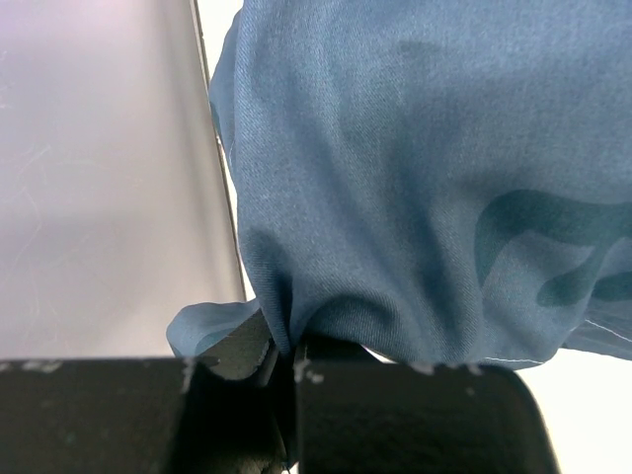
For this image, determine the depth of the blue fabric seen at x=395, y=178.
About 4.0 inches from the camera.

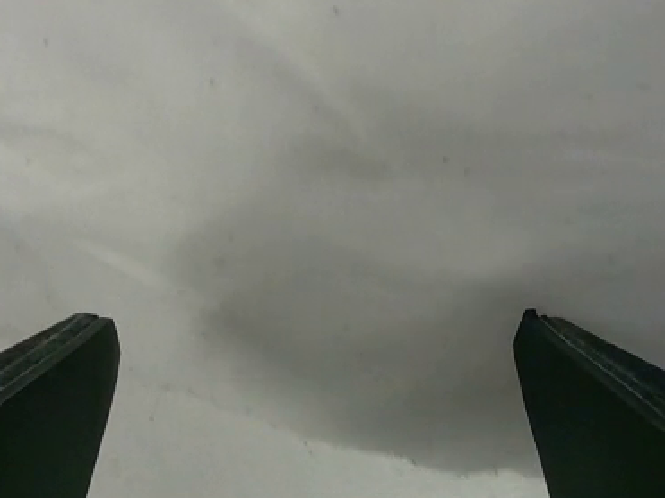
For this image, determine the depth of the spot at x=617, y=437.
About 4.0 inches from the camera.

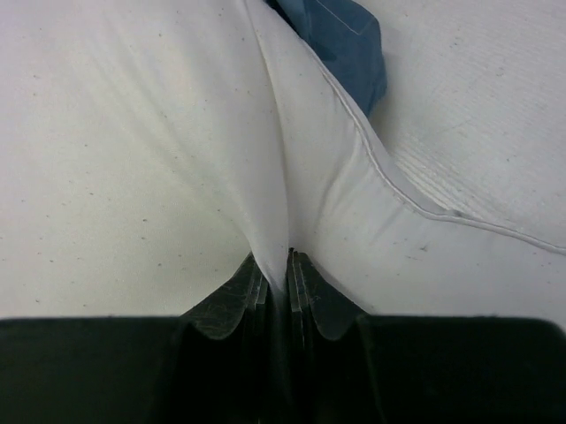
For this image, determine the depth of the spot at x=294, y=116.
About 6.6 inches from the camera.

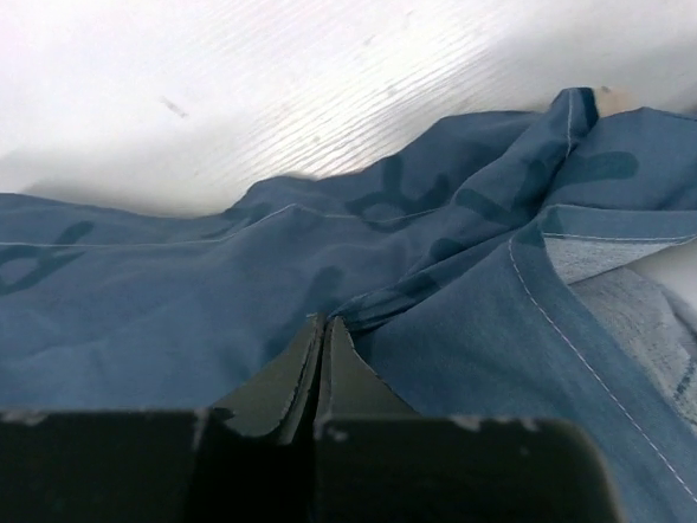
For this image, determine the depth of the spot at x=684, y=168.
About 7.3 inches from the camera.

